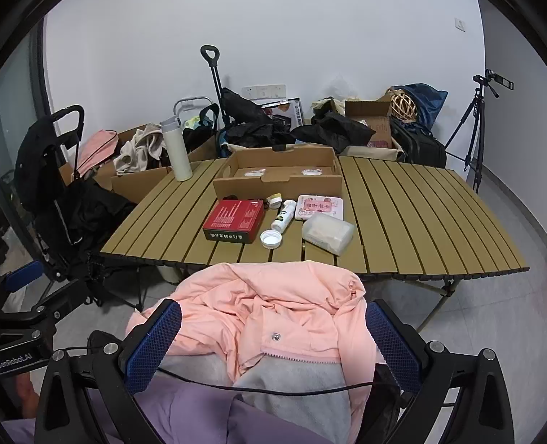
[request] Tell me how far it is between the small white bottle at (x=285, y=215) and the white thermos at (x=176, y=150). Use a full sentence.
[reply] Between the small white bottle at (x=285, y=215) and the white thermos at (x=176, y=150), the distance is 44.4 cm.
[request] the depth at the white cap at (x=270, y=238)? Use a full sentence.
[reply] In this image, the depth of the white cap at (x=270, y=238) is roughly 42.4 cm.
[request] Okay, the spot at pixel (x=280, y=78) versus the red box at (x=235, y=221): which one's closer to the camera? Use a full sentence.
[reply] Of the spot at pixel (x=280, y=78) and the red box at (x=235, y=221), the camera is closer to the red box at (x=235, y=221).
